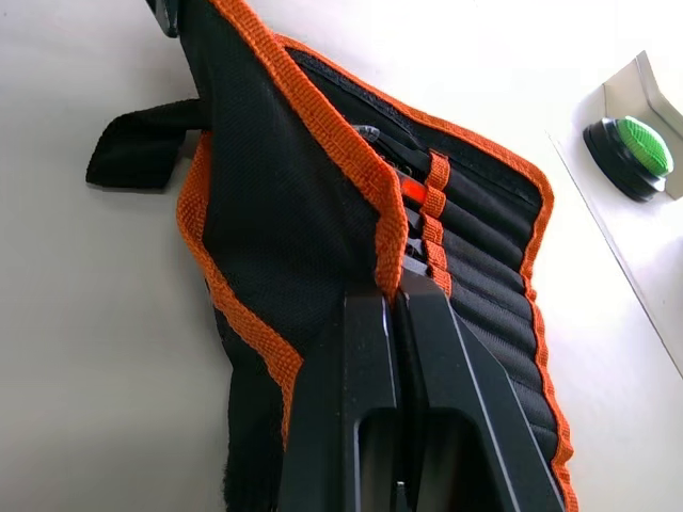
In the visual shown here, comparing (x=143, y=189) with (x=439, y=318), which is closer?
(x=439, y=318)

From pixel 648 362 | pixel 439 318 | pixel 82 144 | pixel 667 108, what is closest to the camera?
pixel 439 318

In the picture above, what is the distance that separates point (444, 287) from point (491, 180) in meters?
0.07

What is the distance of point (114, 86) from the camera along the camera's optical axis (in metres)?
0.14

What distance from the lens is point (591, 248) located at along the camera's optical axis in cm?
24.4

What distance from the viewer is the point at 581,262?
22.7cm

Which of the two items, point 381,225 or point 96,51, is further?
point 96,51

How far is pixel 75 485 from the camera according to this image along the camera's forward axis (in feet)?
0.28

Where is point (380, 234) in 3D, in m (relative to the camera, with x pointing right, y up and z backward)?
(0.010, 0.005, -0.103)

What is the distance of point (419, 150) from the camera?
0.18 metres

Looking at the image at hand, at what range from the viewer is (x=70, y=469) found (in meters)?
0.09

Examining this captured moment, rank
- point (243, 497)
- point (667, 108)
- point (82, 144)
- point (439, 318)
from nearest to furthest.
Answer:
point (439, 318) < point (243, 497) < point (82, 144) < point (667, 108)

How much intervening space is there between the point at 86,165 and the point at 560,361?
0.19 meters

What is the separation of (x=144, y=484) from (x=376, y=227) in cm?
7.8

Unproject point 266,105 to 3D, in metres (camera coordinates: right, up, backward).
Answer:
(-0.021, 0.041, -0.114)

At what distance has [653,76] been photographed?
1.182ft

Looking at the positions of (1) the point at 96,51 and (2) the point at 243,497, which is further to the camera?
(1) the point at 96,51

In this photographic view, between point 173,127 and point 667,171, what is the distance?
0.36 metres

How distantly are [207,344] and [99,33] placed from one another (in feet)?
0.39

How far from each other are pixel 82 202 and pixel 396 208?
0.284 ft

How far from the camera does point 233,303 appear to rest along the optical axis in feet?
0.36

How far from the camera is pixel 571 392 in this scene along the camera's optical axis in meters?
0.17

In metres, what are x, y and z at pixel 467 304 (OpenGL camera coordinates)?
(0.049, -0.020, -0.161)
